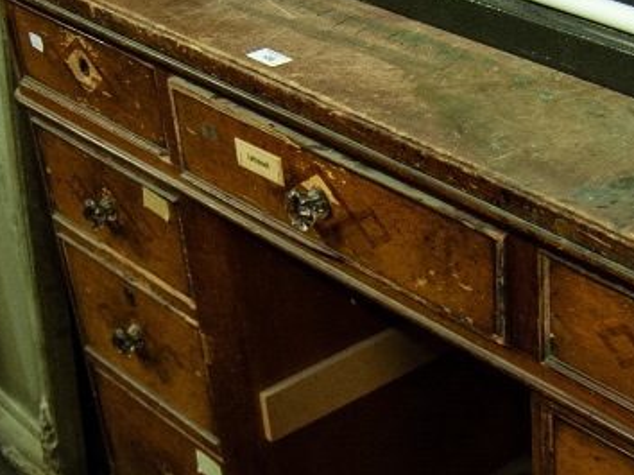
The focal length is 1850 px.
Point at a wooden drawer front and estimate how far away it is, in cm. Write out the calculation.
Position in the image: (346, 205)
Edge pixels: (171, 97), (496, 291)
Size in pixels = √((496 - 171)² + (291 - 97)²) = 378 px
Actual size ≈ 36.4 cm
Distance = focal length · actual size / size in pixels = 1850 · 36.4 / 378 = 178.1 cm
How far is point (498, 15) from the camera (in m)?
1.786
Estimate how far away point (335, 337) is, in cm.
233.5
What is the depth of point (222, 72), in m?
1.820
